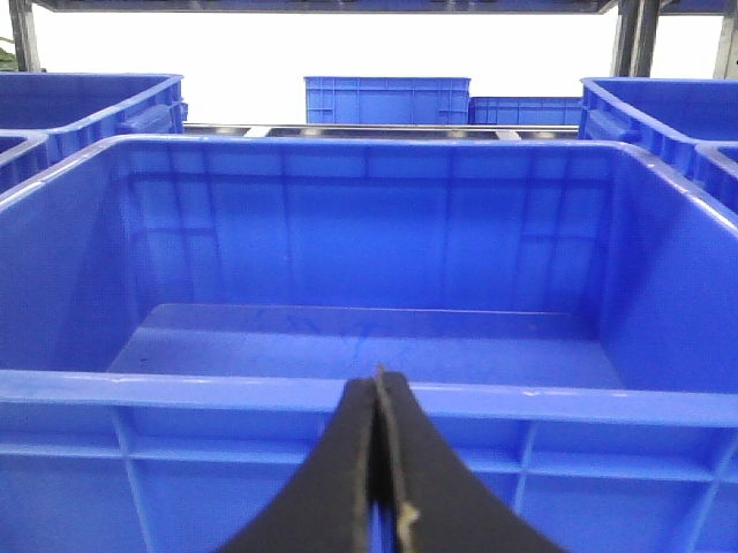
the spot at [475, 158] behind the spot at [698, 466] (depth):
27 centimetres.
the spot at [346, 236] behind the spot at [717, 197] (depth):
8 centimetres.
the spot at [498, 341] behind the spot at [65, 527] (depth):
27 centimetres.
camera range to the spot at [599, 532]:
21 centimetres.
